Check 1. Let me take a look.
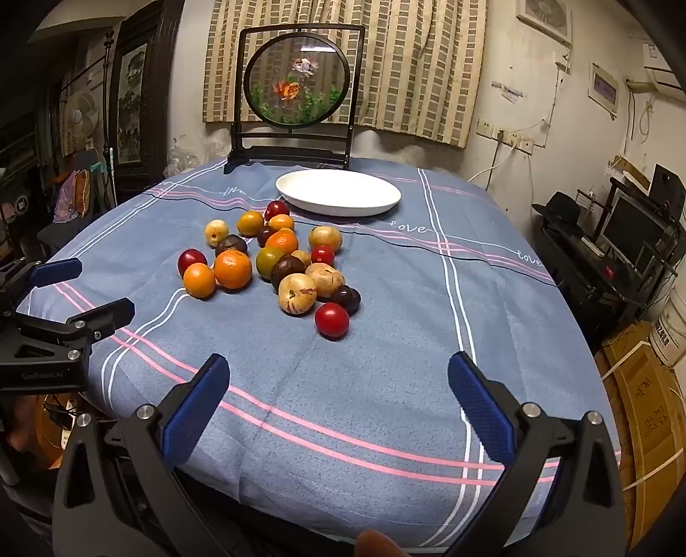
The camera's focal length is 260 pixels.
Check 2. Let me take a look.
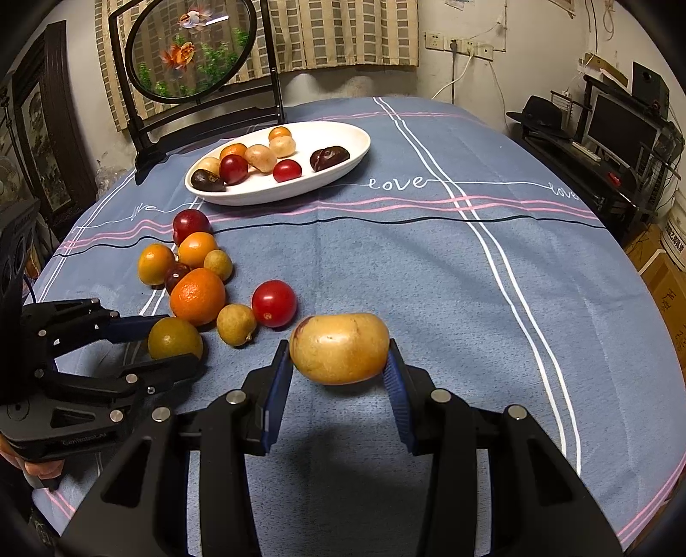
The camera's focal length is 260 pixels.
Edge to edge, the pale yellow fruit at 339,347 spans 3.0 centimeters.
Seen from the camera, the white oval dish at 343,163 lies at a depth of 25.4 centimeters.
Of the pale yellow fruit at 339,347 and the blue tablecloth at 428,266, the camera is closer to the pale yellow fruit.
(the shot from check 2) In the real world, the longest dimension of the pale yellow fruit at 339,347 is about 4.2 centimeters.
